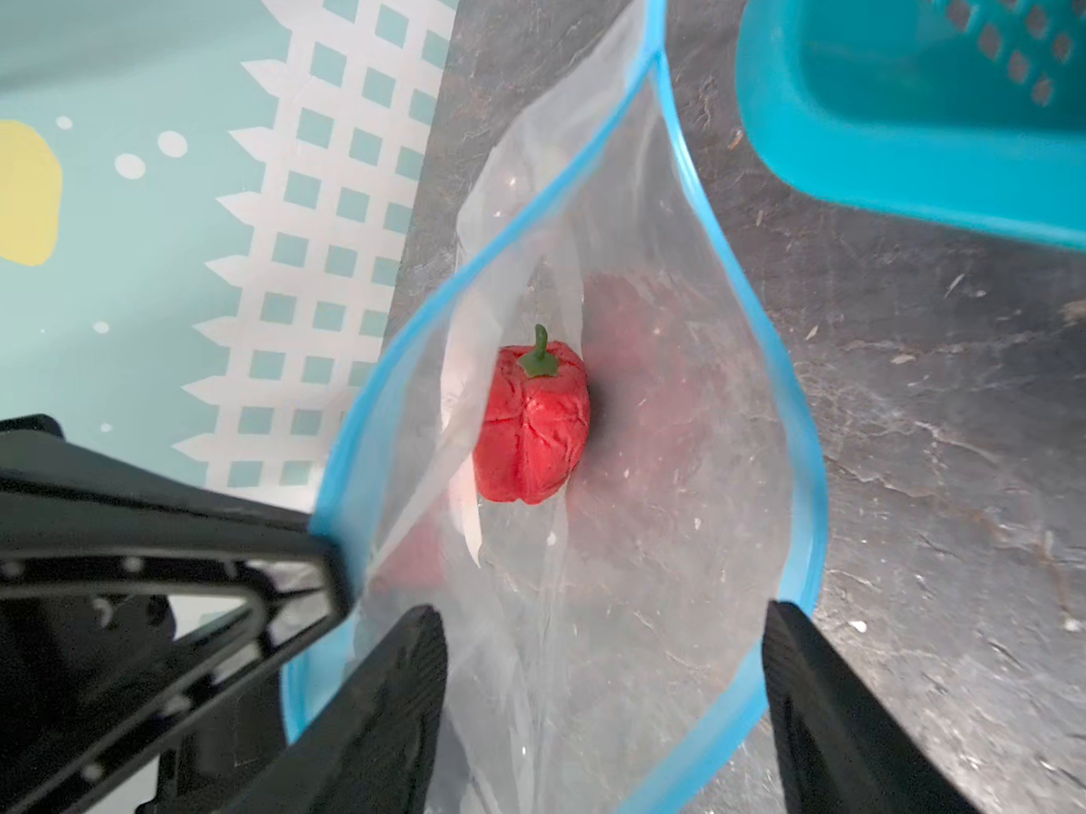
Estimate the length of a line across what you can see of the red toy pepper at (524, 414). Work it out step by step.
Actual size ~ 5.0 cm
Opposite edges: (487, 406), (587, 430)
Apparent size = sqrt((587 - 487)**2 + (430 - 406)**2) = 103 px
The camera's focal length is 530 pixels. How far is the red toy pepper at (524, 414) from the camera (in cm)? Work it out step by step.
Distance from the camera = focal length * actual size / apparent size = 530 * 5.0 / 103 = 25.7 cm
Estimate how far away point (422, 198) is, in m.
0.521
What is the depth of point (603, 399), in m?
0.288
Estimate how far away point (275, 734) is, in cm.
30.8
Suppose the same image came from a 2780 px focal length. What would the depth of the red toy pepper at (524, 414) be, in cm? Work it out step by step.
Distance from the camera = focal length * actual size / apparent size = 2780 * 5.0 / 103 = 135.0 cm
